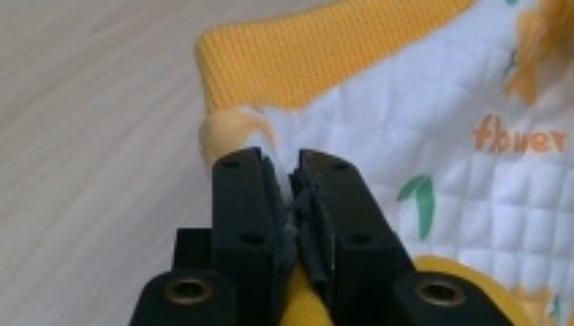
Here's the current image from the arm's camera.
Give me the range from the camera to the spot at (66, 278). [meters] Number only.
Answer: 0.209
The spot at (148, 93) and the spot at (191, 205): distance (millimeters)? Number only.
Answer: 62
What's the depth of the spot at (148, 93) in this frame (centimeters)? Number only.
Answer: 26.2
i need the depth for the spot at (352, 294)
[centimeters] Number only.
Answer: 7.9
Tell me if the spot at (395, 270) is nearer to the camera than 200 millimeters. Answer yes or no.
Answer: Yes.
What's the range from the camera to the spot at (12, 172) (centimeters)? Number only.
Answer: 23.1
